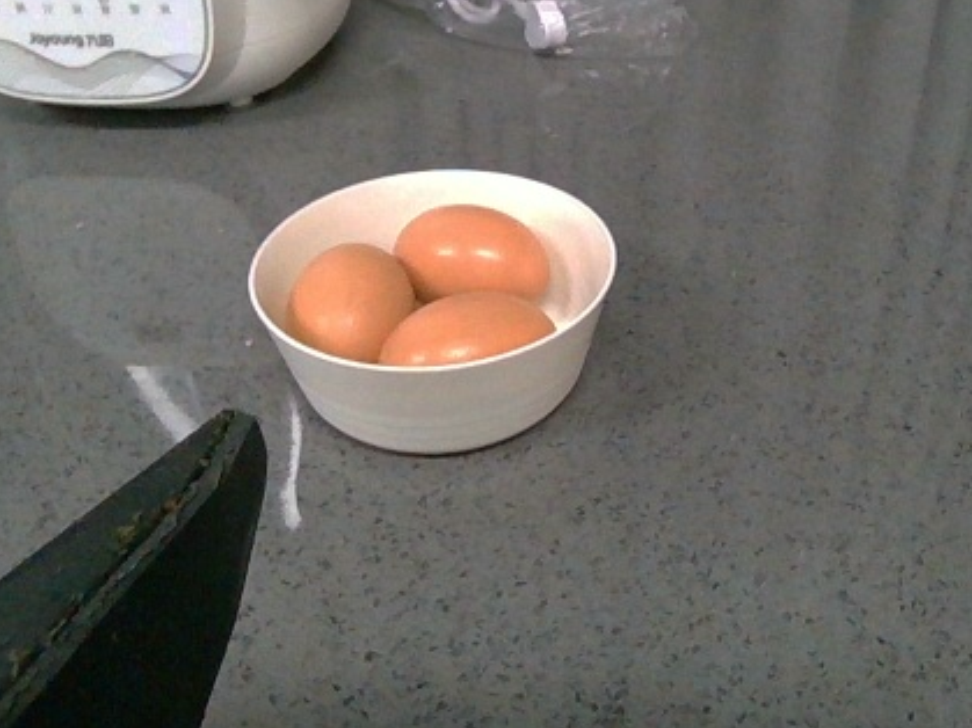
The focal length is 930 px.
left/right shift for the top egg at [460, 246] - Left 3.8 cm
the top egg at [460, 246] along-axis offset from the gripper tips - 19.4 cm
the bowl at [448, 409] z-depth - 26.5 cm
the bowl L/R of the gripper - Left
